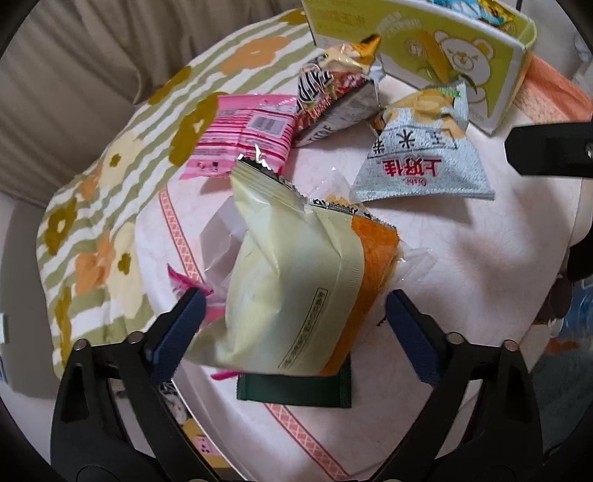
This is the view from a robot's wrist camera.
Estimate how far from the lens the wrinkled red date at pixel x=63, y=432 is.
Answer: Not in frame
Where in the image do you see the dark green packet, and how far from the camera (in centimetres)?
Answer: x=297, y=389, 14.9 centimetres
Are the camera and the surface at x=441, y=307 more than 36 centimetres apart?
Answer: Nope
I want to know how far the surface at x=400, y=251 is from the grey-white chip bag at pixel x=426, y=159.
Answer: Approx. 7.1 centimetres
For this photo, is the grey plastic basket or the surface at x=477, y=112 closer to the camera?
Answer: No grey plastic basket visible
